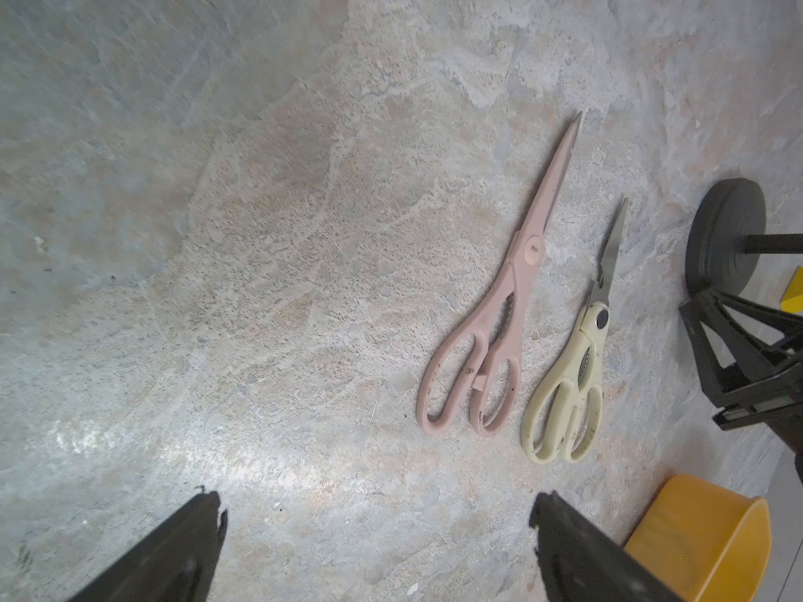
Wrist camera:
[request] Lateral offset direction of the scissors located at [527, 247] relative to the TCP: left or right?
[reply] right
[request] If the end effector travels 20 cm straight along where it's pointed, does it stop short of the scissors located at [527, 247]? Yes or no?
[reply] No
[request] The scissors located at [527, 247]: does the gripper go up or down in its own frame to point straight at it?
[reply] Up
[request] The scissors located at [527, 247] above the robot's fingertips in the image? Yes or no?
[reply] Yes
